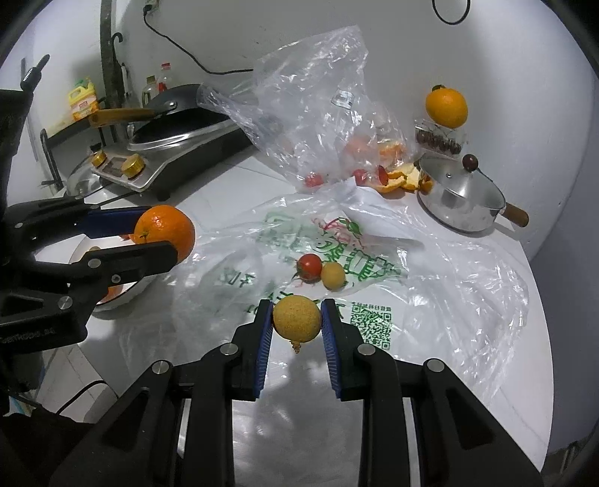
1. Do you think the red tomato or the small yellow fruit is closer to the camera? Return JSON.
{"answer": "small yellow fruit"}
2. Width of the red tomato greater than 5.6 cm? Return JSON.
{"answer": false}
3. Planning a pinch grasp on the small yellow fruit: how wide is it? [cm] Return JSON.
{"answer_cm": 2.5}
